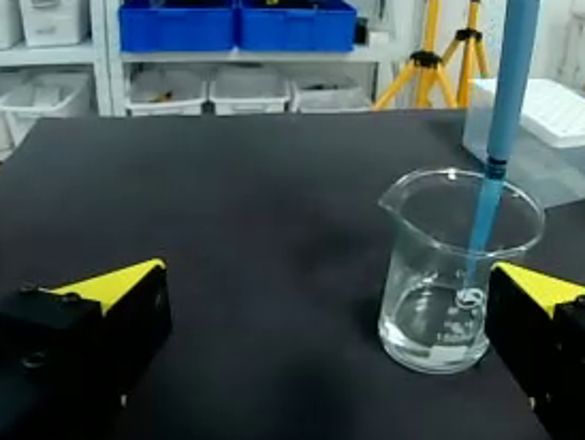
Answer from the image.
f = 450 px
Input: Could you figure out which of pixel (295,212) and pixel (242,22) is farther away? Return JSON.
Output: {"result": "pixel (242,22)"}
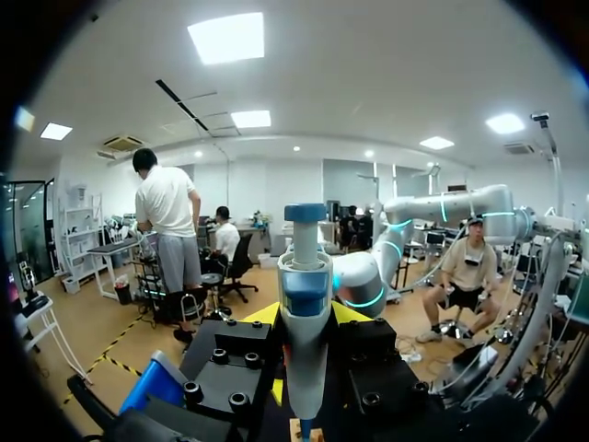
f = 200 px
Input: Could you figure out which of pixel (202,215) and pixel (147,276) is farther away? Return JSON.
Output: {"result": "pixel (202,215)"}
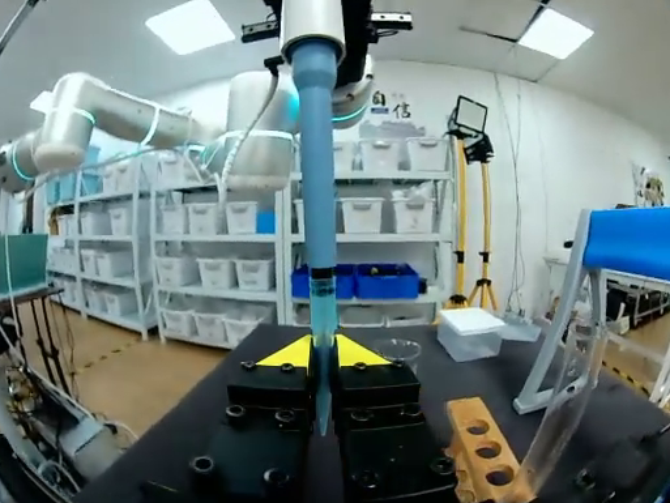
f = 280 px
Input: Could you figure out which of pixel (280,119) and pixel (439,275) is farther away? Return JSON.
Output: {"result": "pixel (439,275)"}
